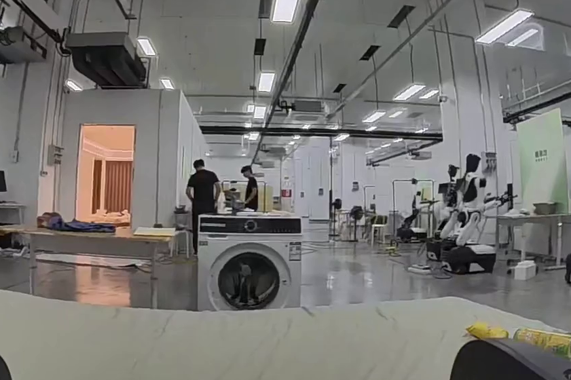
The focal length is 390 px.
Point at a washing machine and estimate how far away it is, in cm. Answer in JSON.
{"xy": [247, 252], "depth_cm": 217.2}
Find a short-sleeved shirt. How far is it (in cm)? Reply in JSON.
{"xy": [202, 184], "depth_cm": 627.7}
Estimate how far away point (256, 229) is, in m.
2.149
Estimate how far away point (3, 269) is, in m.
4.160
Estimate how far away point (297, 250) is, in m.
2.145
